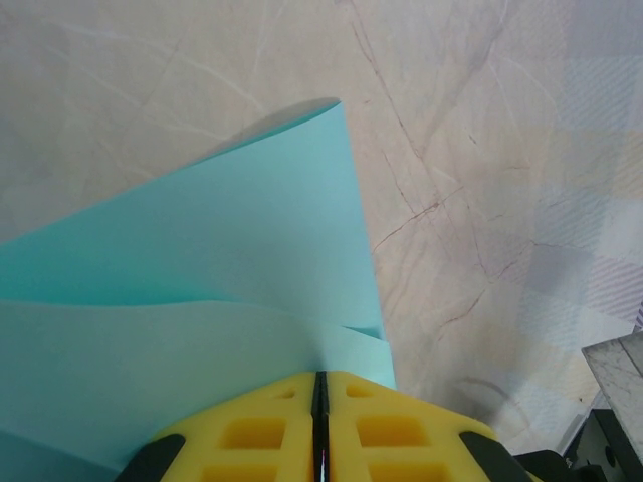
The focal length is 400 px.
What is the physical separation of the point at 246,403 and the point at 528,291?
15.5 cm

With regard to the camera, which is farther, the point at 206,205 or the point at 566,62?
the point at 566,62

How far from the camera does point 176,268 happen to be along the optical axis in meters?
0.062

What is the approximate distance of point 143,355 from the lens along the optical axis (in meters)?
0.062

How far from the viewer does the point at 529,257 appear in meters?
0.171

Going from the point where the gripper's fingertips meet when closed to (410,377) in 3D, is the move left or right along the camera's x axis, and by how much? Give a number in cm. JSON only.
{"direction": "right", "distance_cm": 2.9}

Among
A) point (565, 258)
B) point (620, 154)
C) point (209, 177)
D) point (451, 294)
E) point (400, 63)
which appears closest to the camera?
point (209, 177)

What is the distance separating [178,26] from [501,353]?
0.591ft

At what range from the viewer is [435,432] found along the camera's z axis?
63mm

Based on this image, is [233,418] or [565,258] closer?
[233,418]

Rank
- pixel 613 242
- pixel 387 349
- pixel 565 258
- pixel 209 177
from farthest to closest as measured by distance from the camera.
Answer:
1. pixel 613 242
2. pixel 565 258
3. pixel 387 349
4. pixel 209 177

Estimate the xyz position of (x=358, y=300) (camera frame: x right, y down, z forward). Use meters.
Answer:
(0.010, 0.014, 0.096)

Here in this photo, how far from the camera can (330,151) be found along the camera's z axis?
78mm

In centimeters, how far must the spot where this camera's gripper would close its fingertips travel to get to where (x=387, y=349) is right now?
2.6

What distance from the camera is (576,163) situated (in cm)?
18.2

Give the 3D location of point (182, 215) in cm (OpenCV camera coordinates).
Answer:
(-2.1, -0.4, 6.1)

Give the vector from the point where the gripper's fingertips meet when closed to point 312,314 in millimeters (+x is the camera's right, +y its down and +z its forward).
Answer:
(-1, -19, -6)

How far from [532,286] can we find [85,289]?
0.187 m

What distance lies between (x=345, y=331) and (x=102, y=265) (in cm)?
5.7

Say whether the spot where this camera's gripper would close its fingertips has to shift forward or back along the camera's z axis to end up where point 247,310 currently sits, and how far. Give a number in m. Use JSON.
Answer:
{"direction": "back", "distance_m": 0.019}

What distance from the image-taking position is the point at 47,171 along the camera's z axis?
4.8cm

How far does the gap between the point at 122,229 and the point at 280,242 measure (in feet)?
0.095

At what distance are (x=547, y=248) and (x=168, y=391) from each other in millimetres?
179

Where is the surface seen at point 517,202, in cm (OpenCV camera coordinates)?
(7.6, -1.5, 14.7)

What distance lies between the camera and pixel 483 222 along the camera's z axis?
5.19 inches

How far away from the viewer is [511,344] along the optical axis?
18.4cm

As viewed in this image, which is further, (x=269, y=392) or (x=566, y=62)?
(x=566, y=62)
